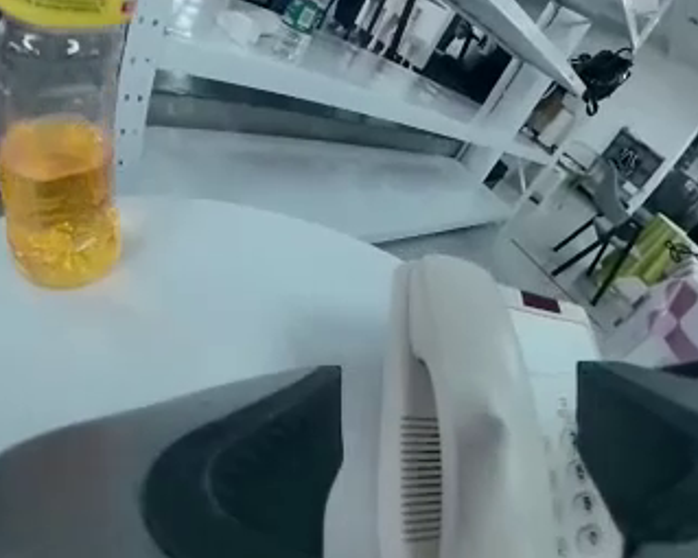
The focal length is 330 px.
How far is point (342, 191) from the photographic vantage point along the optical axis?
1247 millimetres

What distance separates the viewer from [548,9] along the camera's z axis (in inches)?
51.55

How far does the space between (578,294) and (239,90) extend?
222.0 cm

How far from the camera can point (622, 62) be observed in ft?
3.43

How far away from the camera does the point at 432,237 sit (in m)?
1.65

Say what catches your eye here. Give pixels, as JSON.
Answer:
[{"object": "handset", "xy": [451, 493]}]

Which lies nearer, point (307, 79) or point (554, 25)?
point (307, 79)

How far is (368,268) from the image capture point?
0.28m

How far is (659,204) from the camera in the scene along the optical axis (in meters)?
3.35

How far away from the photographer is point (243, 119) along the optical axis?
1206 mm

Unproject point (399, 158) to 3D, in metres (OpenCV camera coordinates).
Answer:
(0.252, -0.645, 1.692)

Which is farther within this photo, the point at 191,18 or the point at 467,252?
the point at 467,252

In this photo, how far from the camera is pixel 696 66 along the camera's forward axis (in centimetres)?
216.6

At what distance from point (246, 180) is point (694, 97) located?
539.0 centimetres

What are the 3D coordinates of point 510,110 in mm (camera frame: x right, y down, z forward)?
(997, -1067, 1728)

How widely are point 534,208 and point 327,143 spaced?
2258 mm

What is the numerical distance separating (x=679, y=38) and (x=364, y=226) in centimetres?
485.4

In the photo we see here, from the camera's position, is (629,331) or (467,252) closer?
(629,331)
